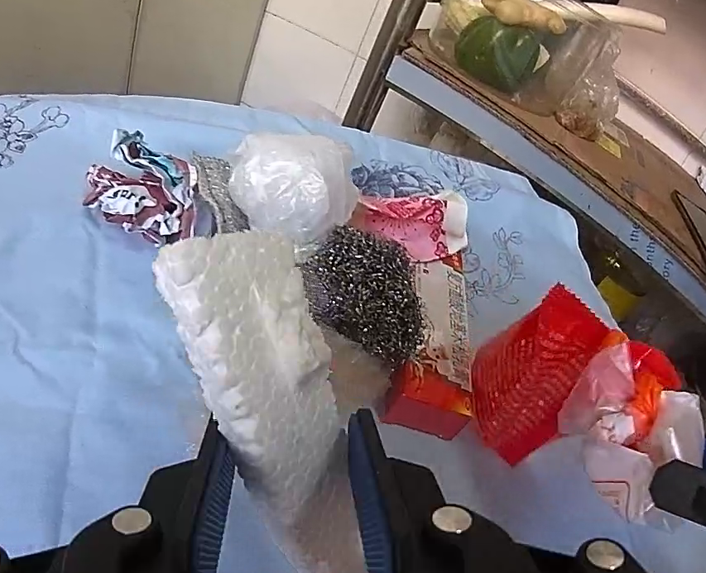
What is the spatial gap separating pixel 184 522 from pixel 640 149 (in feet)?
2.672

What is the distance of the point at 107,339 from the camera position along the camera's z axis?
0.214m

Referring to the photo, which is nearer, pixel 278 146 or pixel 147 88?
pixel 278 146

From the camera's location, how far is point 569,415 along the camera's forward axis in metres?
0.191

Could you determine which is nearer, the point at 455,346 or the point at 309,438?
the point at 309,438

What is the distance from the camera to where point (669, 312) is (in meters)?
0.834

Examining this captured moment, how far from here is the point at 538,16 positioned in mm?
478

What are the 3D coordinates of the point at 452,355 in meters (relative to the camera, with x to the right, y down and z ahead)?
(0.051, 0.035, 0.258)

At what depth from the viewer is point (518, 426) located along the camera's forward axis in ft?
0.774

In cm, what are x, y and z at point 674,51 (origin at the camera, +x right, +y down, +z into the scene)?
(56.6, -40.0, 68.4)

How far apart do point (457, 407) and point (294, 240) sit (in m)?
0.110

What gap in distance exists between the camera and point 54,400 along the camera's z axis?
0.183 m

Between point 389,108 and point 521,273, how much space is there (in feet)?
2.348

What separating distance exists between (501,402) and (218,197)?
0.167 meters

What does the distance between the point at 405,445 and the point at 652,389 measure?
0.121 meters

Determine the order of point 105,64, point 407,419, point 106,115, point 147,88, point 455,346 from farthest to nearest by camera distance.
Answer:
point 147,88 > point 105,64 > point 106,115 > point 455,346 > point 407,419

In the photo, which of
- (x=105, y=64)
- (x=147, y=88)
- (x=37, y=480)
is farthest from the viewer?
(x=147, y=88)

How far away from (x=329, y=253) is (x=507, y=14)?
41.6 centimetres

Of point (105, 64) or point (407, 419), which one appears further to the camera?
point (105, 64)

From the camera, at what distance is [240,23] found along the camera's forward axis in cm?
99.4

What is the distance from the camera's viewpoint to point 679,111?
28.80 inches

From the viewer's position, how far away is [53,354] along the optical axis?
0.646 feet

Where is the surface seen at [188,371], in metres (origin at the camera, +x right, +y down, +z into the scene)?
(-0.074, 0.039, 0.221)
